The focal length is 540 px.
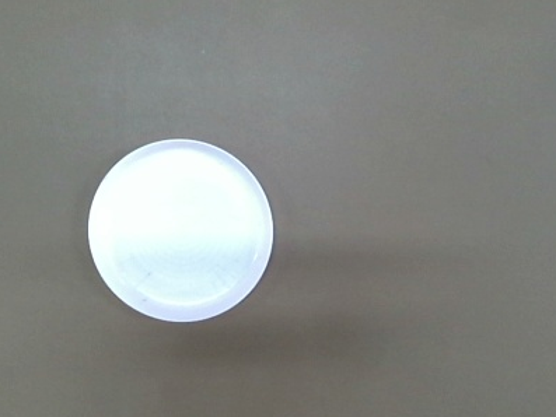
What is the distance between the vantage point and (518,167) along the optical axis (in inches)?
22.68

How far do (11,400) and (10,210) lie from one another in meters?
0.207

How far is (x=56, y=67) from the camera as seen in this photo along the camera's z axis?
53.1cm

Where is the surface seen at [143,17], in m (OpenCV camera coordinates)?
(-0.132, -0.186, 0.534)

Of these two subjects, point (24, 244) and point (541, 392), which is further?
point (541, 392)

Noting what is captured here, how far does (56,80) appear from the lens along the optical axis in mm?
532

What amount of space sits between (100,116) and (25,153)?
0.084 m

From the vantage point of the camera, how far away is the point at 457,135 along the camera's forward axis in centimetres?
56.8

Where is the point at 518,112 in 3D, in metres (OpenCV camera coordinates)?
(0.243, -0.096, 0.571)

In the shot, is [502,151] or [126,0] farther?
[502,151]

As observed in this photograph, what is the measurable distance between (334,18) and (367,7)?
0.113 ft

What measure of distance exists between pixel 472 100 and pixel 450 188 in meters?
0.091

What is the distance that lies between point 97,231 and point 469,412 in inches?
17.55

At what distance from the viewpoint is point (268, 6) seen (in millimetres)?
542

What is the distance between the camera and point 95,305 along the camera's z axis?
553 millimetres

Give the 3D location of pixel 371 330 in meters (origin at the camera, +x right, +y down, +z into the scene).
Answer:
(0.099, 0.131, 0.579)

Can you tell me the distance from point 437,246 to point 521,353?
0.504ft

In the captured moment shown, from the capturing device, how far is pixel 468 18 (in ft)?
1.834

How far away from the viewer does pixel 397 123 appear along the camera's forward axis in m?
0.562

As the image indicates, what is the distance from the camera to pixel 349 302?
22.61 inches

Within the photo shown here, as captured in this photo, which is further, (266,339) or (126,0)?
(266,339)
